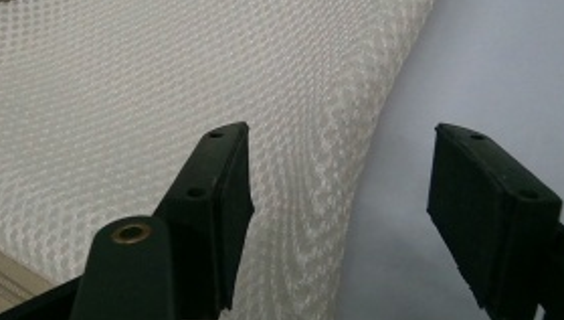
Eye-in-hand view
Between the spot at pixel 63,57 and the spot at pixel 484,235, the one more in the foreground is the spot at pixel 484,235.
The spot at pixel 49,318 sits 66 millimetres from the camera.
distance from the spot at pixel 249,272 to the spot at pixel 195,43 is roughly 103 millimetres
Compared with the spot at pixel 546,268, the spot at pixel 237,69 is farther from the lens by 92 millimetres.
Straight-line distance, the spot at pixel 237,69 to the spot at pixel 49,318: 111 millimetres.
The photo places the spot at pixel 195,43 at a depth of 171 millimetres.
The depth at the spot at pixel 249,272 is 100 millimetres.
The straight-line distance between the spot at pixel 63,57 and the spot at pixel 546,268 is 180 millimetres.
